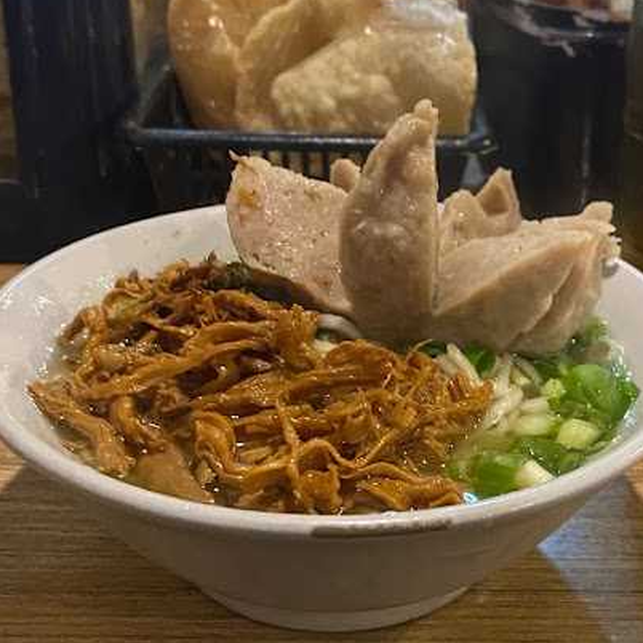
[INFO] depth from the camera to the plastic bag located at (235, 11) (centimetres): 76.4
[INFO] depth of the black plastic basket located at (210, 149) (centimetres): 72.3
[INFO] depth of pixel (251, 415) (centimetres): 55.0
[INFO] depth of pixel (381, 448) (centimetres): 53.6
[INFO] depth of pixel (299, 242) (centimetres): 60.6
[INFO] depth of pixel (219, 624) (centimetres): 54.7
